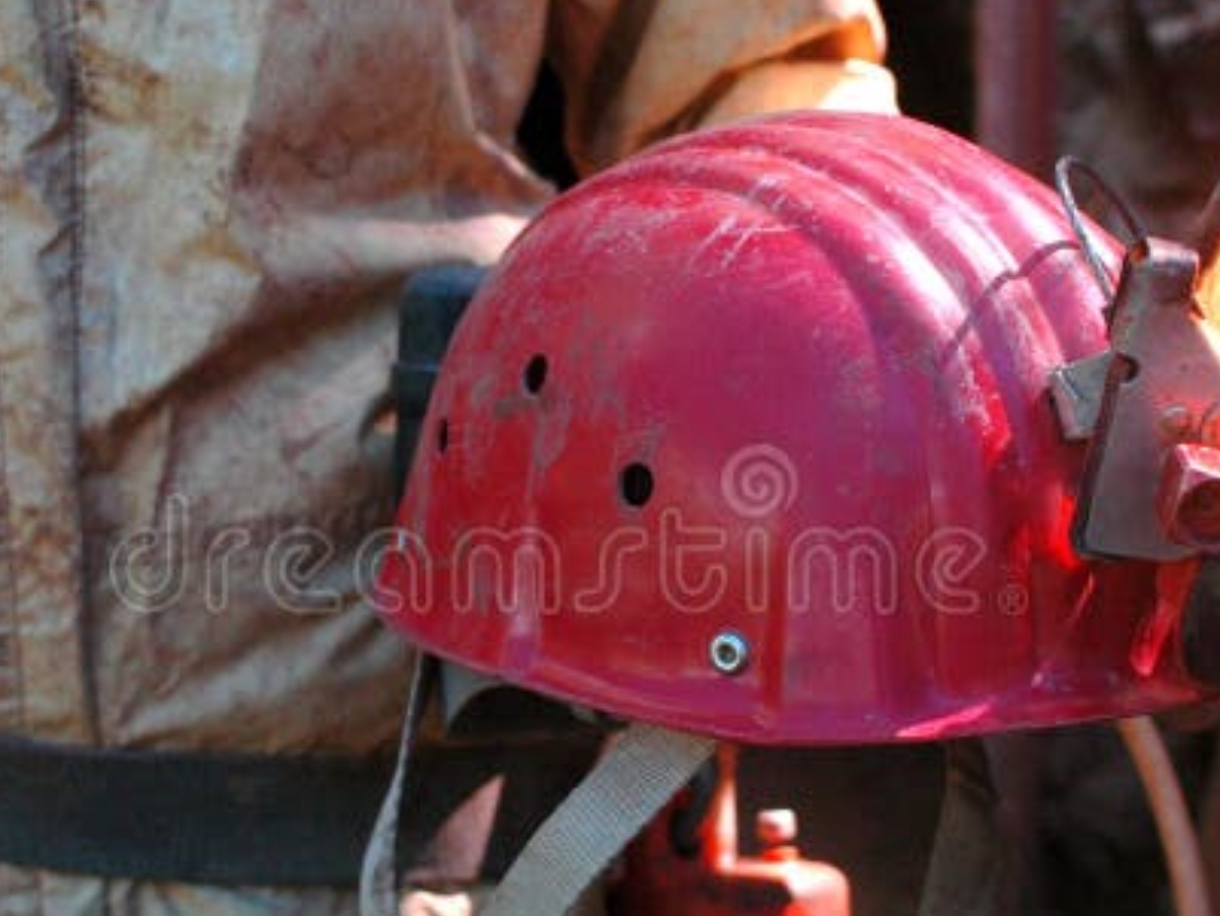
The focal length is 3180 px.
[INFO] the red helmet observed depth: 95.9 centimeters
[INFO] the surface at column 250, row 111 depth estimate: 108.1 centimeters
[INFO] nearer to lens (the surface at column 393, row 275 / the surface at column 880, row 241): The surface at column 880, row 241
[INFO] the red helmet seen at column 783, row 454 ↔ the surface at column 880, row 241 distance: 7.6 centimeters
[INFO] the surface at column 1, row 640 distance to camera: 110.5 centimeters
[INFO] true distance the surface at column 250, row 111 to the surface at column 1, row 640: 20.3 centimeters
